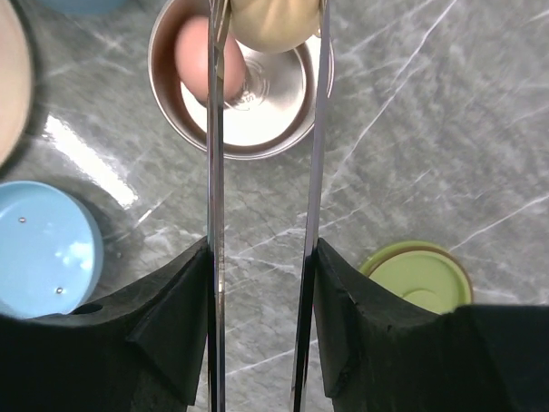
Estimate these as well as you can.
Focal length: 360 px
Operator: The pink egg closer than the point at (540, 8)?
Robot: Yes.
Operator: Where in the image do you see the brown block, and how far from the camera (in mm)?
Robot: I can't tell, because I don't see any brown block.
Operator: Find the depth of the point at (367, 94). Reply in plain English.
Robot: In this image, the depth of the point at (367, 94) is roughly 292 mm.
